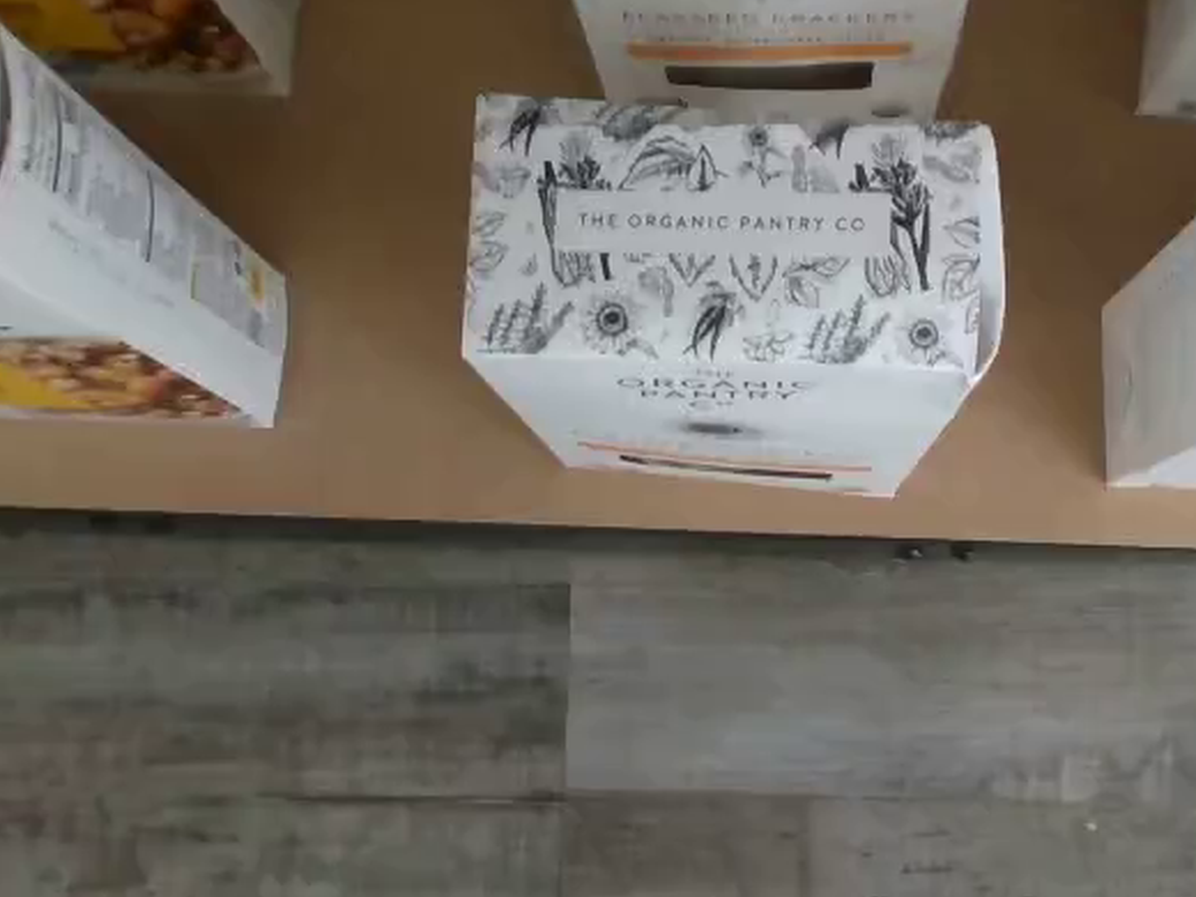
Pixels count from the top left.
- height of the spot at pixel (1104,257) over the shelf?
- 0.0 cm
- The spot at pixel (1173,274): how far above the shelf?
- 9.1 cm
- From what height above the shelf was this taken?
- 49.1 cm
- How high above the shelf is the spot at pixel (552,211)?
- 18.6 cm
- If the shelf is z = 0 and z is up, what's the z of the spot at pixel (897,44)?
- 6.9 cm
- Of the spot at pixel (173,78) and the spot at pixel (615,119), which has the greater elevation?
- the spot at pixel (615,119)
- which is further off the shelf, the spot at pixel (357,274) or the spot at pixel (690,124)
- the spot at pixel (690,124)
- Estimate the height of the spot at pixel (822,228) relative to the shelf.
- 19.0 cm
